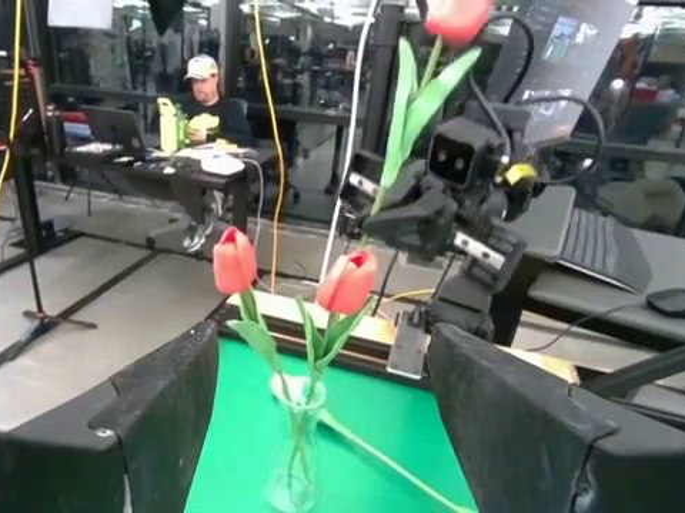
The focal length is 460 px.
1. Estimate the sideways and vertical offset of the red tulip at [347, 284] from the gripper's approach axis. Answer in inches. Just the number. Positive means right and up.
[1.1, -2.2]
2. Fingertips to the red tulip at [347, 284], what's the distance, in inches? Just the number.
7.1
